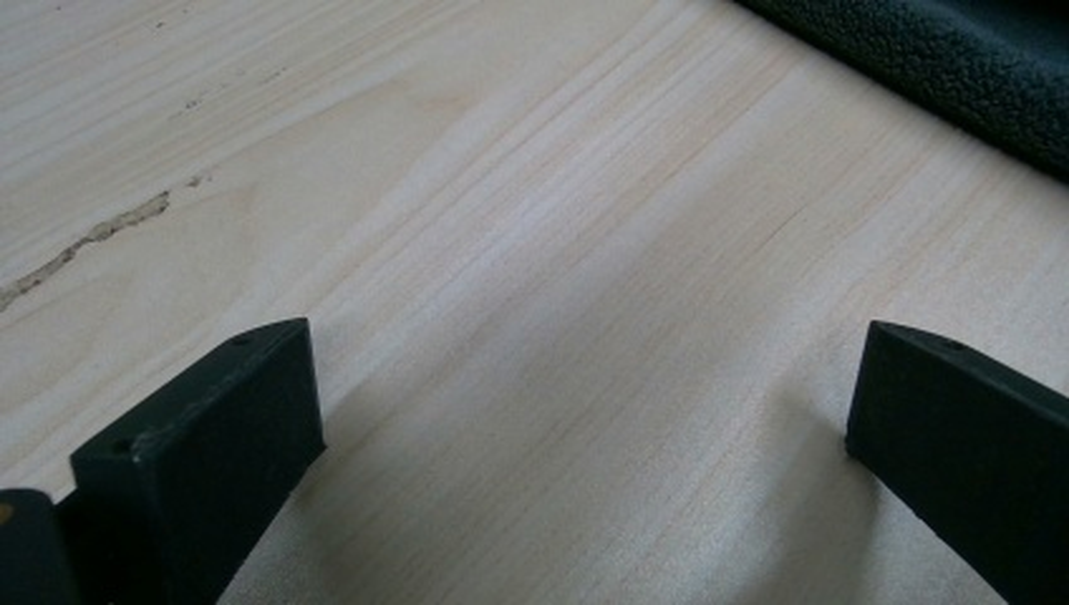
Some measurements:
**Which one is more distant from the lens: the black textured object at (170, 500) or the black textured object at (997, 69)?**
the black textured object at (997, 69)

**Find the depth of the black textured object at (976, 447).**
0.073 m

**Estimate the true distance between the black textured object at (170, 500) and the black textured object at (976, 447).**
0.100 m

